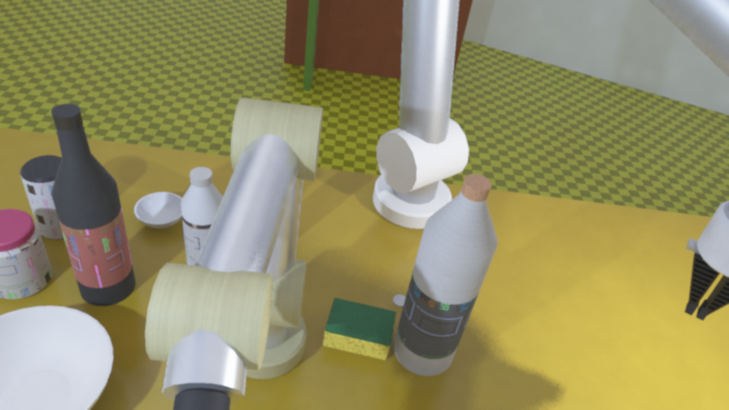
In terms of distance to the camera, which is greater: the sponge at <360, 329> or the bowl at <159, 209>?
the bowl
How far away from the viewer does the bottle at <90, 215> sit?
70.8 centimeters
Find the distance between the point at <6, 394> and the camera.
69.6 centimeters
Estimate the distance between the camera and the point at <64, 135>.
65.5 centimeters
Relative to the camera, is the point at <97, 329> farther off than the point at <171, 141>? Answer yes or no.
no
